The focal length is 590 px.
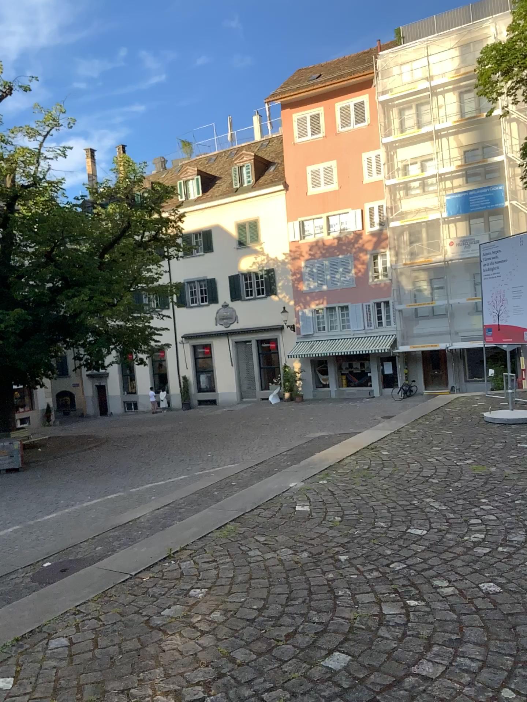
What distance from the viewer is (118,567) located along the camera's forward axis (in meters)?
3.34

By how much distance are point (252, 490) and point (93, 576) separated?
6.06 feet

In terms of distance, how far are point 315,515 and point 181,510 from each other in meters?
1.13

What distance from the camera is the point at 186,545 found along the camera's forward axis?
368 centimetres

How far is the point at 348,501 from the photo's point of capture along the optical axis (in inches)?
172

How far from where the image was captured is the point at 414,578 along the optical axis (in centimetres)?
295

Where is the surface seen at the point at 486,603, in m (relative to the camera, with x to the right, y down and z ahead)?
(1.01, 1.18, 2.66)

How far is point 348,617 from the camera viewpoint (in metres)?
2.61

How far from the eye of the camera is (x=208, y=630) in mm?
2596

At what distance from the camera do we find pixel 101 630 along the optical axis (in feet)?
8.71

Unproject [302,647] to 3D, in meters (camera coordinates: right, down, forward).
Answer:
(0.16, 1.25, 2.41)

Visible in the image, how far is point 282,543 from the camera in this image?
3.60 metres

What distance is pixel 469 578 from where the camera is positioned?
2.91 metres

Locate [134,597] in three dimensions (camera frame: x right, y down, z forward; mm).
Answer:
(-647, 1290, 2975)
